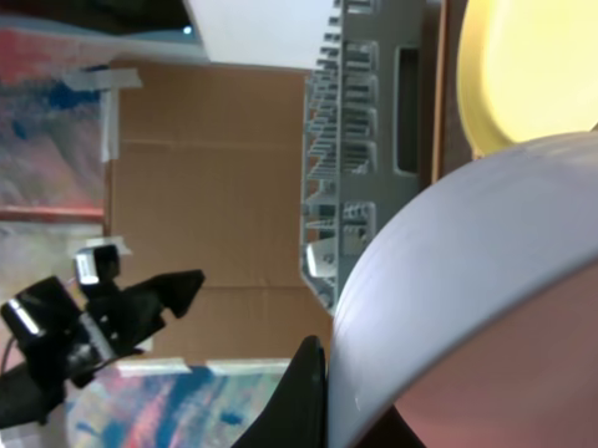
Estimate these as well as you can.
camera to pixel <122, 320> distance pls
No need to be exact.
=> 46 cm
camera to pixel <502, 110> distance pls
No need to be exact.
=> 29 cm
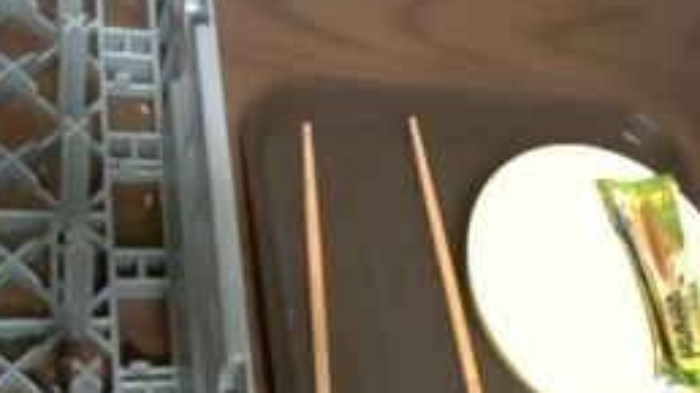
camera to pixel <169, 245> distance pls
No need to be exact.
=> 43 cm
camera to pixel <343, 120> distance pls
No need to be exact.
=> 53 cm
